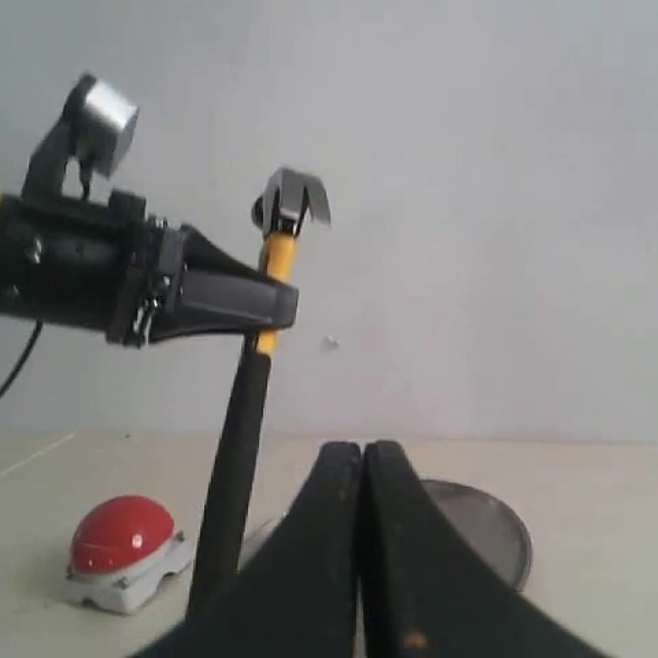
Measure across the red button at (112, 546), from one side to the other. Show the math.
True size ≈ 9.2 cm
Opposite edges: (86, 515), (153, 595)
Size in the image = √((153 - 86)² + (595 - 515)²) = 104 px
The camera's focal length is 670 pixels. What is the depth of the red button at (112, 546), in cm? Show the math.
Distance = focal length · true size / size in the image = 670 · 9.2 / 104 = 59.3 cm
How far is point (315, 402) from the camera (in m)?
0.843
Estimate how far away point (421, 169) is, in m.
0.690
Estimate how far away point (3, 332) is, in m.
1.067
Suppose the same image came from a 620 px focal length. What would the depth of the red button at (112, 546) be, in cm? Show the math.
Distance = focal length · true size / size in the image = 620 · 9.2 / 104 = 54.8 cm
